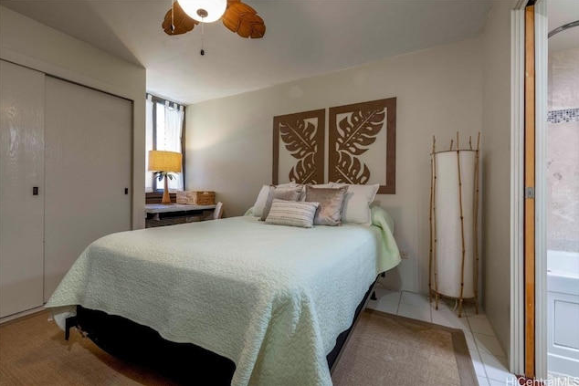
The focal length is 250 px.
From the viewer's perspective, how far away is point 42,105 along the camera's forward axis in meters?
2.13

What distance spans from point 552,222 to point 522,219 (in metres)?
1.25

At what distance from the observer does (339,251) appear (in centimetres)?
133

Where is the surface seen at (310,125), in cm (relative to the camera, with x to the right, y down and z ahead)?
(25, -82, 301)

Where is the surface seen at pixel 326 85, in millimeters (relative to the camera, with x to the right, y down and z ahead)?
(437, -1283, 2943)

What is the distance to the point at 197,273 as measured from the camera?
41.9 inches

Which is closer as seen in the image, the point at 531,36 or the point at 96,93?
the point at 531,36

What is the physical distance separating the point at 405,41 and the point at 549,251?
225cm

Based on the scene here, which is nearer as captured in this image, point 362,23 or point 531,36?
point 531,36

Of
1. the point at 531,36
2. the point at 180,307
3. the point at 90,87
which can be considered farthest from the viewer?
the point at 90,87

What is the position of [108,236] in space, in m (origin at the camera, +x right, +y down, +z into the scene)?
(-1.11, 0.27, 1.50)

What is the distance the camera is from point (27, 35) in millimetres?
2028

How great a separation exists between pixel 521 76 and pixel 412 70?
127 cm

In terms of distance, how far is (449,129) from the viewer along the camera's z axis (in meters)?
2.35

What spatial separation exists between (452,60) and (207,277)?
2.80m

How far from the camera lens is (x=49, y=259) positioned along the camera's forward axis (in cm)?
222

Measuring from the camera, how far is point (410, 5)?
1857 mm

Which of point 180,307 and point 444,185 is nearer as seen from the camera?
point 180,307

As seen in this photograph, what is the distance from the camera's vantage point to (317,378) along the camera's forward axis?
0.83 meters

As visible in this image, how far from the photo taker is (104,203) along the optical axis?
8.49 feet

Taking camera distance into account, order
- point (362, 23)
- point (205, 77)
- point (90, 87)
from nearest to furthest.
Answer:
point (362, 23), point (90, 87), point (205, 77)

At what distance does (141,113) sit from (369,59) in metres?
2.63

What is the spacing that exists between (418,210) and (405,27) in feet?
5.43
